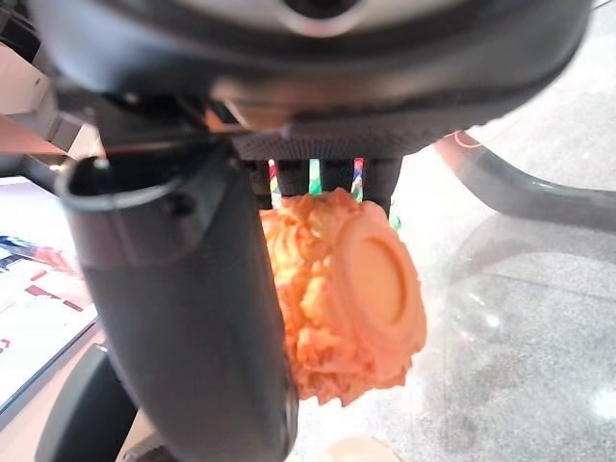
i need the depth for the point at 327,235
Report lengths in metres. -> Maybe 0.10 m.
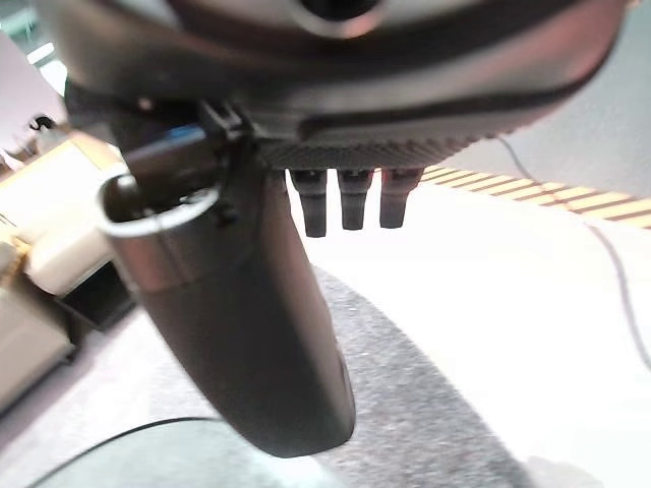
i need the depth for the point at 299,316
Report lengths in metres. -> Maybe 0.07 m.
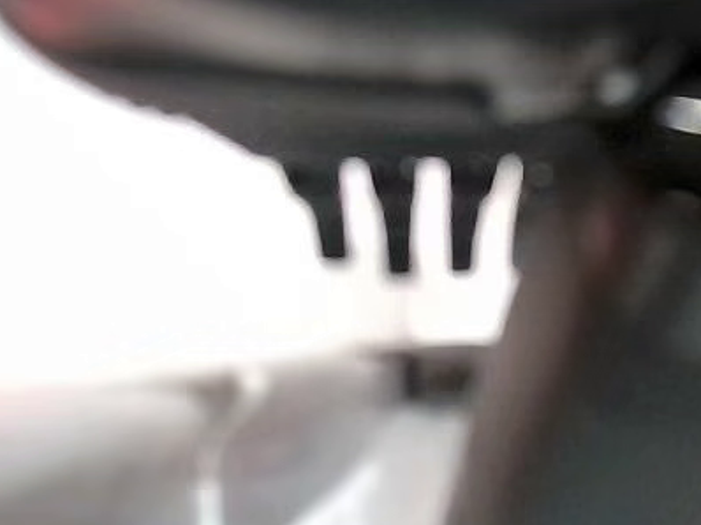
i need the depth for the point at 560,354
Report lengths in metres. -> Maybe 0.06 m.
